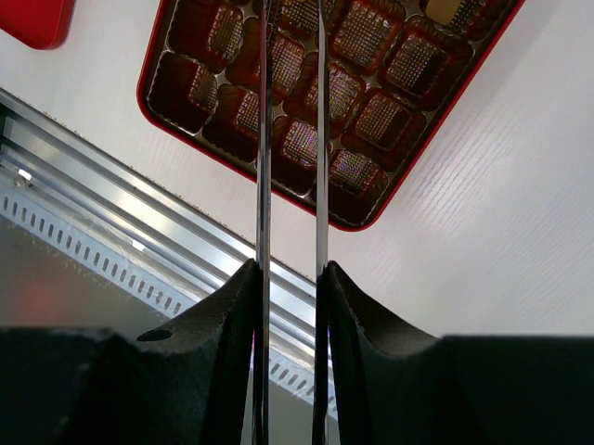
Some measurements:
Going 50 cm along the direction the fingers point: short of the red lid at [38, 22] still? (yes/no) no
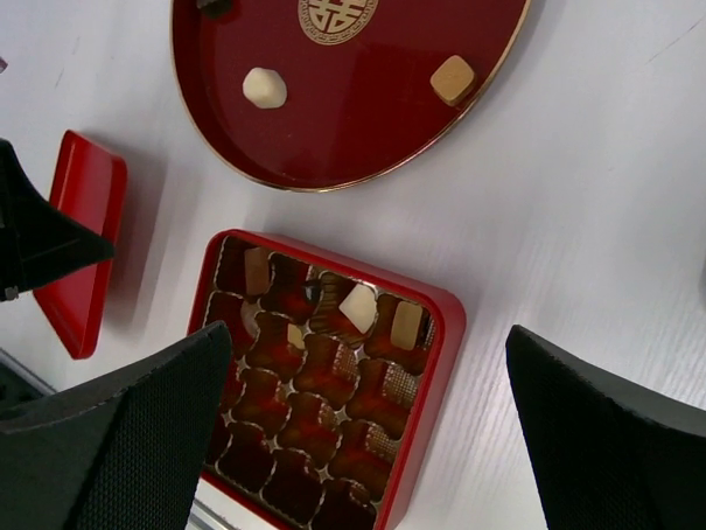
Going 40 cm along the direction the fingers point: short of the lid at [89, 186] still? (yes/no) no
